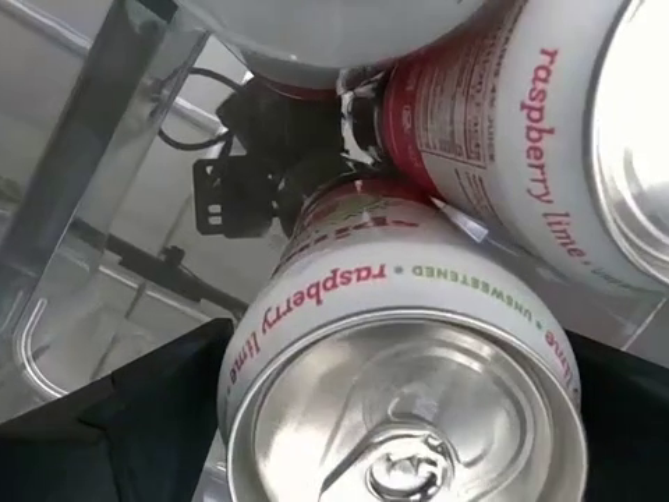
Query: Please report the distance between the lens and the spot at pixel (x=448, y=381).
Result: 7.4 centimetres.
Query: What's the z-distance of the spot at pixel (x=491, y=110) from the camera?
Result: It's about 8.3 centimetres away.
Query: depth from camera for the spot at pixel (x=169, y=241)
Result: 19.4 centimetres from the camera.
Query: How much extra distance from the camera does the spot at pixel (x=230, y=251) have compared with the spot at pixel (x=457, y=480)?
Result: The gap is 11.9 centimetres.
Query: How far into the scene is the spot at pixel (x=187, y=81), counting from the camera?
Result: About 18.2 centimetres.
